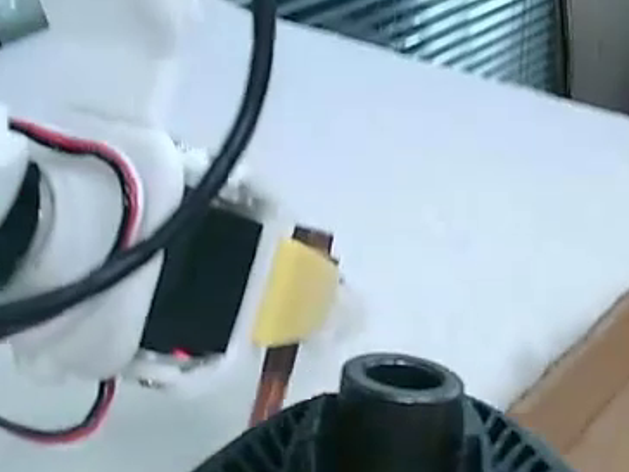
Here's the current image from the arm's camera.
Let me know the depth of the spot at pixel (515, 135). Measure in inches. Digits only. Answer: 17.4
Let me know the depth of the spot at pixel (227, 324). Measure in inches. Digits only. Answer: 6.2
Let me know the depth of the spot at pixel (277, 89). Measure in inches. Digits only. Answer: 21.0
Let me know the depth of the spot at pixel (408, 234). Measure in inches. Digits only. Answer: 14.5
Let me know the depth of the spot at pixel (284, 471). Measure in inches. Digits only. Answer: 4.1
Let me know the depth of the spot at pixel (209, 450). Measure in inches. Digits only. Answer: 10.7
